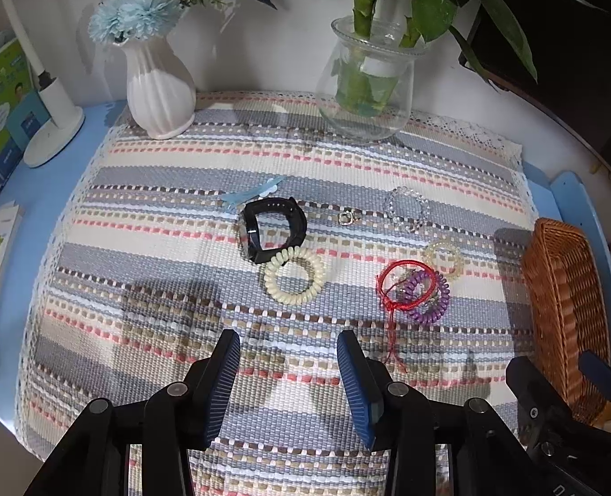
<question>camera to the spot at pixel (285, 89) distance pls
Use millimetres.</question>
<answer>391 millimetres</answer>
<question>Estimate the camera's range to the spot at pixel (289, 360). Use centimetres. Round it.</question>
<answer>23 centimetres</answer>
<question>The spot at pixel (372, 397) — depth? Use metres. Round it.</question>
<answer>0.08 metres</answer>
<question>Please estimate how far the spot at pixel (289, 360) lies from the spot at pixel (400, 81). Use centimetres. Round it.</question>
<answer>33 centimetres</answer>
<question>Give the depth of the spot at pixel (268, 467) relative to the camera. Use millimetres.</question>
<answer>180 millimetres</answer>
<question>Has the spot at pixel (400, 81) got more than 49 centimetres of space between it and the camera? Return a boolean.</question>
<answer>false</answer>
